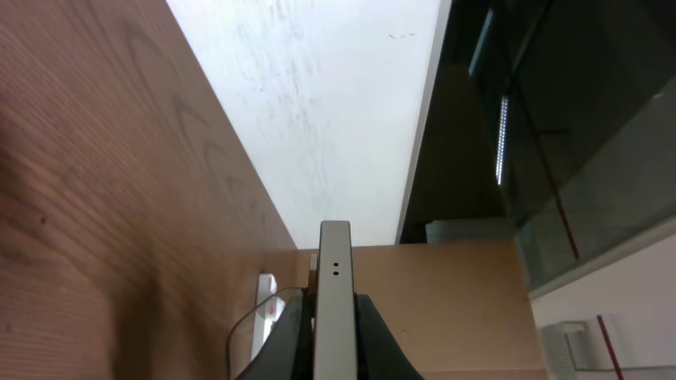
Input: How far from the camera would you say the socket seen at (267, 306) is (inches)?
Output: 29.4 inches
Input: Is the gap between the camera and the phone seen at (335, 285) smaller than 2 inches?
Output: no
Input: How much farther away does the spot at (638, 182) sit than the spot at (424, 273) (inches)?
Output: 25.0 inches
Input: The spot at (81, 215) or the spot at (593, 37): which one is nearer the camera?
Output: the spot at (81, 215)
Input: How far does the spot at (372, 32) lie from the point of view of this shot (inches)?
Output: 19.3 inches
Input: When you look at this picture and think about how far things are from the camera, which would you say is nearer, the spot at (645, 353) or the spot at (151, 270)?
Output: the spot at (151, 270)
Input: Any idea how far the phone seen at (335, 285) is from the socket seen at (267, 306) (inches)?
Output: 28.2 inches
